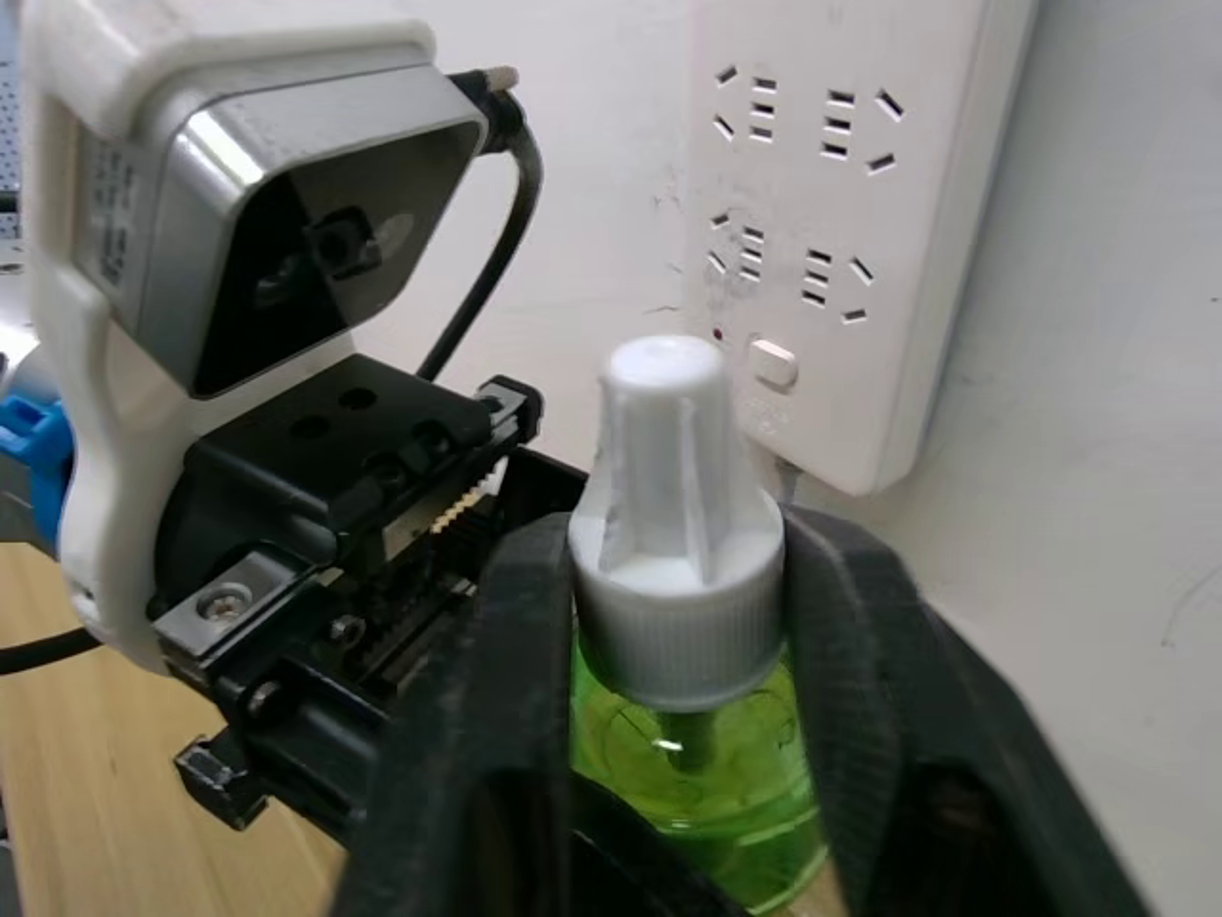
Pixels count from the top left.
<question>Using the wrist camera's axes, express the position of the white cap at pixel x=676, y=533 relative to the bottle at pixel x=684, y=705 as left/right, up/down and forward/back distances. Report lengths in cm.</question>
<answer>Left by 0.1 cm, then up by 2.1 cm, then back by 0.6 cm.</answer>
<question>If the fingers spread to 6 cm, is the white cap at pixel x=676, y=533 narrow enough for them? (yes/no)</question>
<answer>Yes.</answer>
